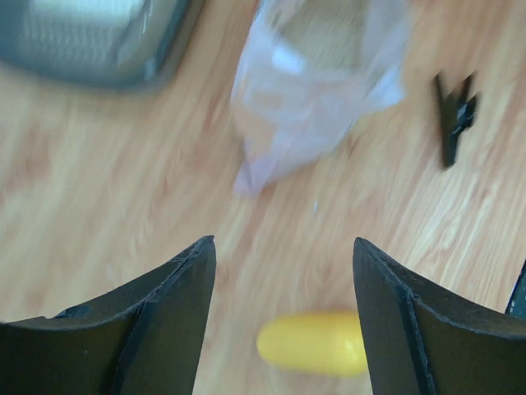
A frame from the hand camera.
If the robot was trying to centre the black clip, did its aim overshoot to the left?
[A] no [B] yes
Answer: [B]
Which way, right or left, is the wrong direction to pan the camera to centre the black clip?
[A] right [B] left
Answer: [B]
